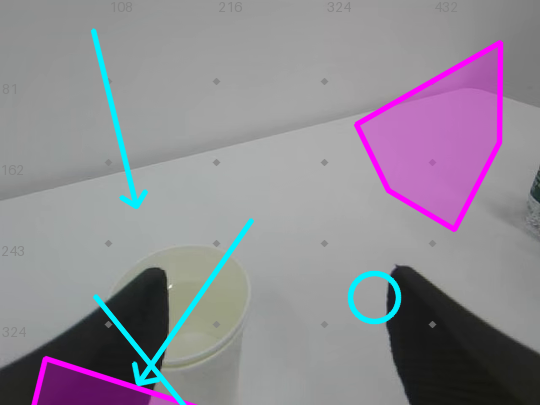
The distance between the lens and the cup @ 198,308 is 0.249 meters.
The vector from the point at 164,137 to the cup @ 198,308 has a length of 0.297 meters.
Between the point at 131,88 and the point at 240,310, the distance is 0.320 meters.
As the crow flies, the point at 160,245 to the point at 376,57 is 0.426 meters.
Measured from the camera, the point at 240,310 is 0.213 meters away.
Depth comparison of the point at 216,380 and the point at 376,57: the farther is the point at 376,57.
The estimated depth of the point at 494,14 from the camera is 0.698 meters.
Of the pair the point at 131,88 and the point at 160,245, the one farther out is the point at 131,88.
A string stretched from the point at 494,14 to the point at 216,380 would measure 0.745 meters.
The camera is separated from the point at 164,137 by 0.501 meters.
